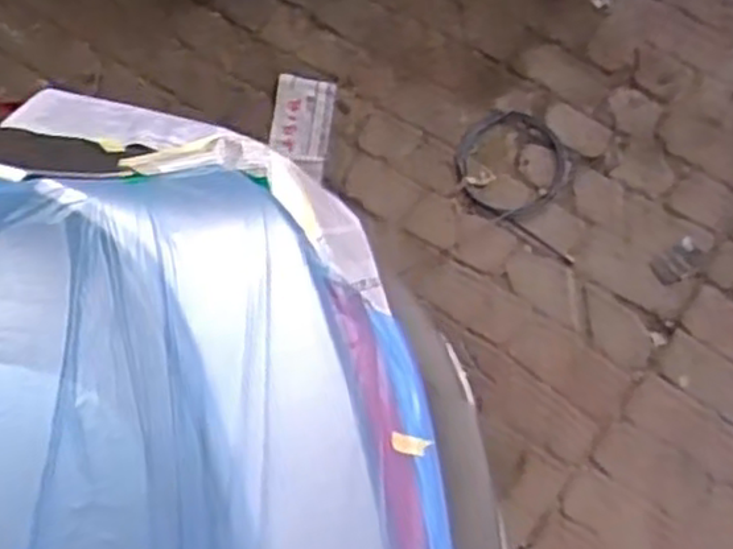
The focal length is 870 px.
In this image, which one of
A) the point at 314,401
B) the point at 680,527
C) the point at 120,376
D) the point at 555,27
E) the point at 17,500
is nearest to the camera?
the point at 17,500

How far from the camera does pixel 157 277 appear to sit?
1.945 ft

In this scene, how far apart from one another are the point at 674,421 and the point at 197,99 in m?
1.31

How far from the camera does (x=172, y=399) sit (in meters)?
0.56

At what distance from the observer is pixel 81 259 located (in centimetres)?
57.1

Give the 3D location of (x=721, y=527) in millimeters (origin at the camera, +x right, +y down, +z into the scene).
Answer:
(702, 500, 1668)

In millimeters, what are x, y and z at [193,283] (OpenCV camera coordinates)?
(-117, 6, 602)

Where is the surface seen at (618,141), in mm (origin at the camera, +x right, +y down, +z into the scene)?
(572, -301, 1918)

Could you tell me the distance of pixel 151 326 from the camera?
1.888ft

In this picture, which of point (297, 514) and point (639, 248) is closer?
point (297, 514)

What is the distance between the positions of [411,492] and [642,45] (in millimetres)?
1629

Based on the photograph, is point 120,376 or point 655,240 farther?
point 655,240

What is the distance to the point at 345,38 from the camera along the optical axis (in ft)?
6.89

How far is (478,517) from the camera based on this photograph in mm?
925

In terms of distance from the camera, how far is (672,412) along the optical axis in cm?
170.8

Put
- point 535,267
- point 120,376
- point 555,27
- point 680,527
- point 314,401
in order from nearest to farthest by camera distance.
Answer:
point 120,376
point 314,401
point 680,527
point 535,267
point 555,27

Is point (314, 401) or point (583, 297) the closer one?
point (314, 401)

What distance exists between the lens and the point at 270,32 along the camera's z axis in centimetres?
208.0

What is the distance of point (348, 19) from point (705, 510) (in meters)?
1.37

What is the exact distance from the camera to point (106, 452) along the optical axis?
0.52 metres

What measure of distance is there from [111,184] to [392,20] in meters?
1.59

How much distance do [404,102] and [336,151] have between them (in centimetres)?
20.5

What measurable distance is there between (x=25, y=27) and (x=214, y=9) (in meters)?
0.50
